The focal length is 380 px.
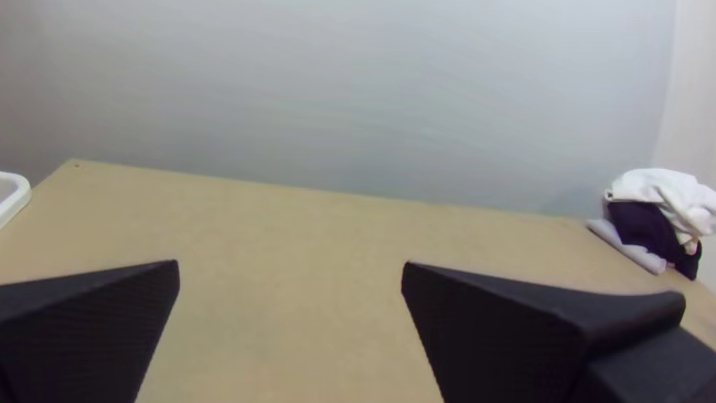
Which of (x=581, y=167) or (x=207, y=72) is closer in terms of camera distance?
(x=207, y=72)

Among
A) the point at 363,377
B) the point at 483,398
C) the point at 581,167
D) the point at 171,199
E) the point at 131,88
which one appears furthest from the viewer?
the point at 581,167

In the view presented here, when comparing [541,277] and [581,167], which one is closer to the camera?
[541,277]

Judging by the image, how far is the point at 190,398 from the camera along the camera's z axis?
0.194 m

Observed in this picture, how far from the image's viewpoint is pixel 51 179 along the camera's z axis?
36.7 cm

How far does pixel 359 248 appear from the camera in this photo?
1.369 feet

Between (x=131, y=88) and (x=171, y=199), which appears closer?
(x=171, y=199)

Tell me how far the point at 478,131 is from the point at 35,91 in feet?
2.920

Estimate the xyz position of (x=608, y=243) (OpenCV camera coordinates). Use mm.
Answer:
(485, 87, 612)

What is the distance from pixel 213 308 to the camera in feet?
0.895

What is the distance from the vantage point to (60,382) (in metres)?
0.045

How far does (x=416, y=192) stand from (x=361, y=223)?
1.092 ft

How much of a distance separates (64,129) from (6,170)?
0.195 meters

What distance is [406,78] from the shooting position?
680 millimetres

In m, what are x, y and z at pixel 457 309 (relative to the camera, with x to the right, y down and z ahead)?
(0.024, 0.025, 0.085)

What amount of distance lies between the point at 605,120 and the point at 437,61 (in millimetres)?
556

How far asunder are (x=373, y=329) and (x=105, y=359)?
0.852 ft

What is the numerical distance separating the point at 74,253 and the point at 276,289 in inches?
7.44

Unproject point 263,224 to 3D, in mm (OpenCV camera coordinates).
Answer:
(-105, 27, 416)

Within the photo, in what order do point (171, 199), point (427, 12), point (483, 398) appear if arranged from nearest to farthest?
1. point (483, 398)
2. point (171, 199)
3. point (427, 12)

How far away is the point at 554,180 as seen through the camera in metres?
0.880

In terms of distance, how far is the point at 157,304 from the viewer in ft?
0.275

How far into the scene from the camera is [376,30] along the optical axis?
0.627 meters
